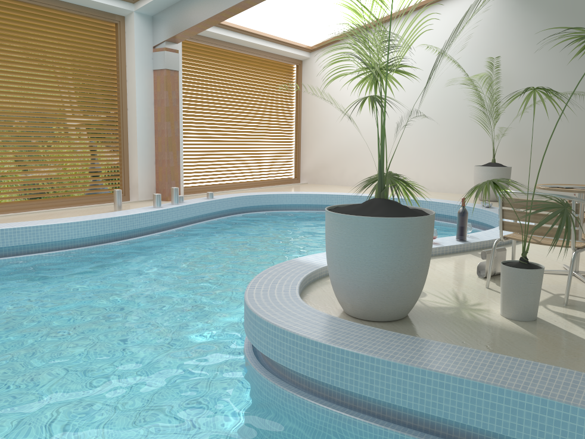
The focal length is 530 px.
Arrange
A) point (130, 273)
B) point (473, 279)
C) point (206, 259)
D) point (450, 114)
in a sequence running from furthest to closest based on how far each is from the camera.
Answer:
1. point (450, 114)
2. point (206, 259)
3. point (130, 273)
4. point (473, 279)

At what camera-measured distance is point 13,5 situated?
7254 mm

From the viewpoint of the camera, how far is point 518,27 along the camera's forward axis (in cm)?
1020

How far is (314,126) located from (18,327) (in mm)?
10094

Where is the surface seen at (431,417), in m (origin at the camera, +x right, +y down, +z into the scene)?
(0.63, 0.91, 2.43)

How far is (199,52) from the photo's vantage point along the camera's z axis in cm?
1039

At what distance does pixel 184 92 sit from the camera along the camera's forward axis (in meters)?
10.1

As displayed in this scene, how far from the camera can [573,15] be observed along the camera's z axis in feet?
31.7

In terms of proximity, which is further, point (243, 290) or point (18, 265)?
point (18, 265)

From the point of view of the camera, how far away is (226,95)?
1115cm

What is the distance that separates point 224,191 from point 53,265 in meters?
5.42

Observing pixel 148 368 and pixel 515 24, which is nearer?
pixel 148 368

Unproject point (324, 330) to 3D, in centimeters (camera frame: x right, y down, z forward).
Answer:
(17, 58, 275)

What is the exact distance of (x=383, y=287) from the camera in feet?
9.81

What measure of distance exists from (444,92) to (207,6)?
18.0 ft

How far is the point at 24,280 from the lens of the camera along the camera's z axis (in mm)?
4860

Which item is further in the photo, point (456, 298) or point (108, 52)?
point (108, 52)

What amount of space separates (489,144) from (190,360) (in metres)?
9.18

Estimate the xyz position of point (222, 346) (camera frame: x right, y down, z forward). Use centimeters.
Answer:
(-45, 81, 338)

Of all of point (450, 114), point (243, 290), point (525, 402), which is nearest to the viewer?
point (525, 402)

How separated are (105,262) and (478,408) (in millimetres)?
4400

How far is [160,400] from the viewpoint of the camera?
2.67 metres

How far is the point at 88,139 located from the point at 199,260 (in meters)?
3.88
